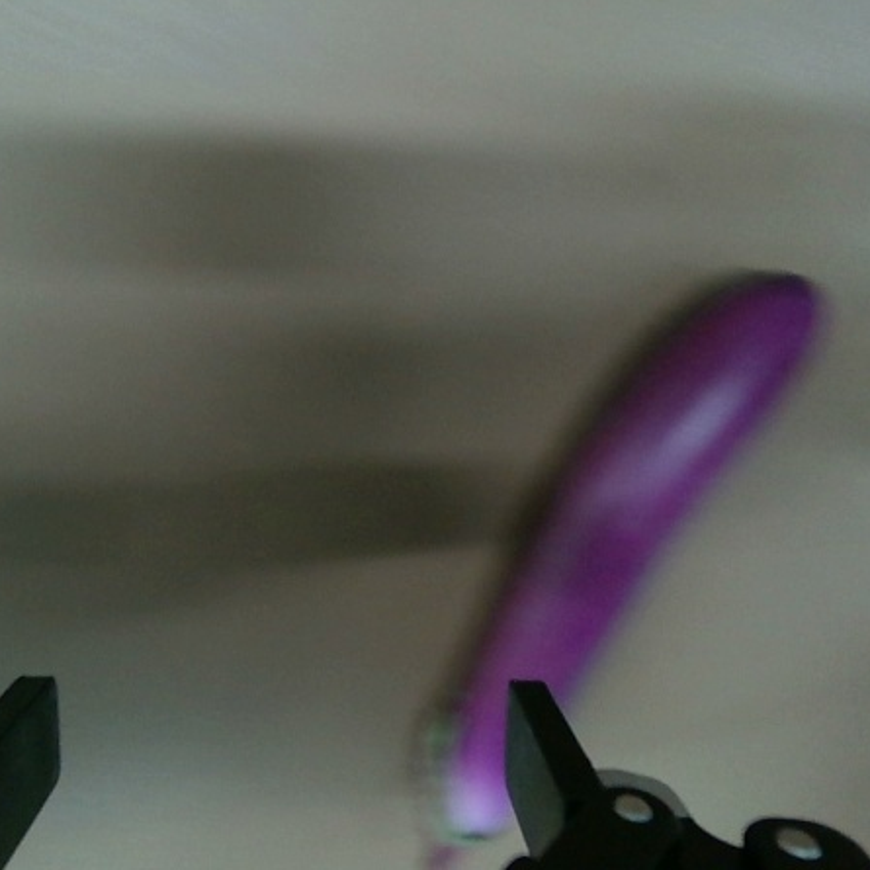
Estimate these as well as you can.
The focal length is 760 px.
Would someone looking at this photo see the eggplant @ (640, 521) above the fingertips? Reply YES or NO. YES
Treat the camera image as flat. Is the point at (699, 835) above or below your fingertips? below
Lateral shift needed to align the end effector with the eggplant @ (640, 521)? 105 millimetres right
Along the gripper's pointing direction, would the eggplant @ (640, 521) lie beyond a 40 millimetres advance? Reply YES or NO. YES
